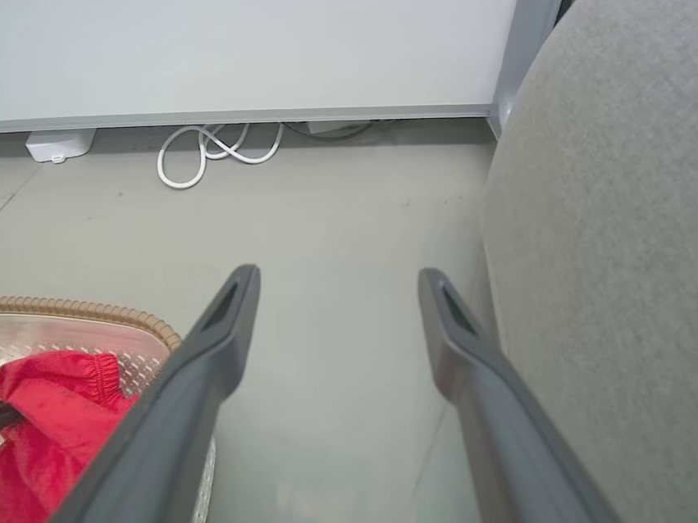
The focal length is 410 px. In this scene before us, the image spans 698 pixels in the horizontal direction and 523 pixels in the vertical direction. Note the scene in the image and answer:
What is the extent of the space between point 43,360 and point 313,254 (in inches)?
11.85

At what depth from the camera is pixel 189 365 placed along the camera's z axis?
0.247ft

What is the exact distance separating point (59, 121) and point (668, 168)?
0.742 metres

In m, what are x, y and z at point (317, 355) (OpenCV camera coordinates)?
(-0.034, 0.099, 0.424)

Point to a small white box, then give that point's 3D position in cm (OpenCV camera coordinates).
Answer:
(60, 142), at (-47.2, -19.5, 63.6)

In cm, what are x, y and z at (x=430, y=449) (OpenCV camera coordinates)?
(7.3, 17.0, 36.3)

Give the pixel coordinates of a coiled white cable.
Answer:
(206, 151)

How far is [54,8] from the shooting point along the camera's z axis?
18.61 inches

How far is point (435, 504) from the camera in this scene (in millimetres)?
335

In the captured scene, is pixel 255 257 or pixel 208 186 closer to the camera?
pixel 255 257

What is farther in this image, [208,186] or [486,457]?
[208,186]

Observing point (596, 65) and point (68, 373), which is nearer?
point (596, 65)

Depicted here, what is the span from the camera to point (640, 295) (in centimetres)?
14.7

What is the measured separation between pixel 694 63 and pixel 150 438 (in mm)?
211

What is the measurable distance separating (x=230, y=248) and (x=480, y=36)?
418 mm

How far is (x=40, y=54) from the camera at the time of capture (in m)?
0.516

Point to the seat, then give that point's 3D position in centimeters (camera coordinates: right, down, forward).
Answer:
(682,254), at (11.1, -0.2, 13.2)

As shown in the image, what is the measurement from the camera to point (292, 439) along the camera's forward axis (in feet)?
1.217

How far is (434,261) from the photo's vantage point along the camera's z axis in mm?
498

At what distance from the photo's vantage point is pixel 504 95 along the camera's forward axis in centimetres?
55.4
